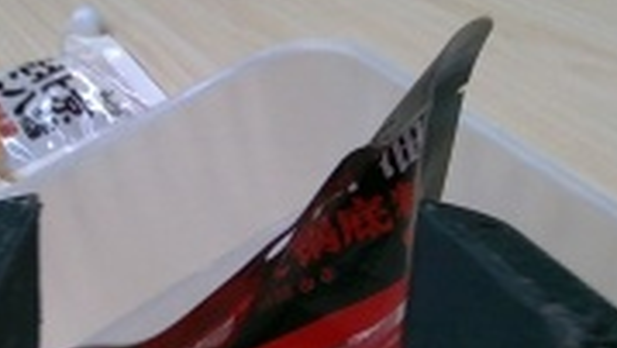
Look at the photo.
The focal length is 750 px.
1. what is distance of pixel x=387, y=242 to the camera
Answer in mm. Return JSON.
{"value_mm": 168}
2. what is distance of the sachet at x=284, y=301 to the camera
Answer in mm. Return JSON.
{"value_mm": 162}
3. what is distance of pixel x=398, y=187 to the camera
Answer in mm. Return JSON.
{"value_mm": 161}
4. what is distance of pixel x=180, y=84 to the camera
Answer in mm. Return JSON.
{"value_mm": 376}
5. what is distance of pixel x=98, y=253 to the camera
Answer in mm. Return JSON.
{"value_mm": 228}
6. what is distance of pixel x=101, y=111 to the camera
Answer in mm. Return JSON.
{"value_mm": 355}
